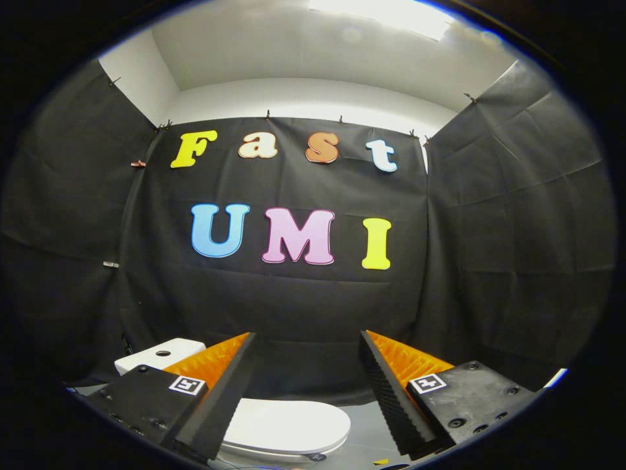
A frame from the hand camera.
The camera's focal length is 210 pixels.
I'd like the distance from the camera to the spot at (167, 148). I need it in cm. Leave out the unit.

124.2

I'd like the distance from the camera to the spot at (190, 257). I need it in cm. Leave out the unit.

98.5

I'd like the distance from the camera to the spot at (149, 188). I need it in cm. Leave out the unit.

110.2

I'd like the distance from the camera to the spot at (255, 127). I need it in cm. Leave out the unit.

136.0

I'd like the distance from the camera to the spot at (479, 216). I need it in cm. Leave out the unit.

79.5

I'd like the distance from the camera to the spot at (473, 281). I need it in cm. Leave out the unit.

74.4

